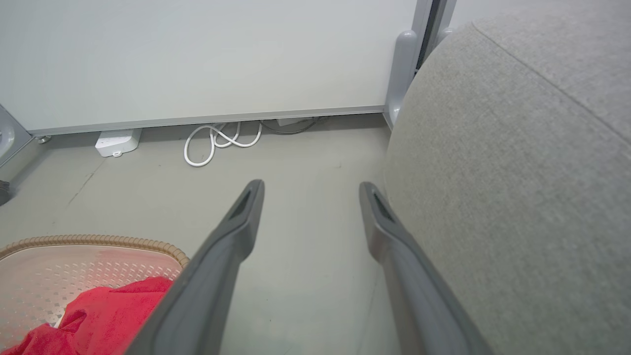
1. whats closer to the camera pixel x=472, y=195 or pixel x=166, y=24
pixel x=472, y=195
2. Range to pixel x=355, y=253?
16.3 in
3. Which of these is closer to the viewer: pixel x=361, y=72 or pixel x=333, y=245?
pixel x=333, y=245
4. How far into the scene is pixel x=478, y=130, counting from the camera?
6.3 in
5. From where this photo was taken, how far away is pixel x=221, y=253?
2.8 in
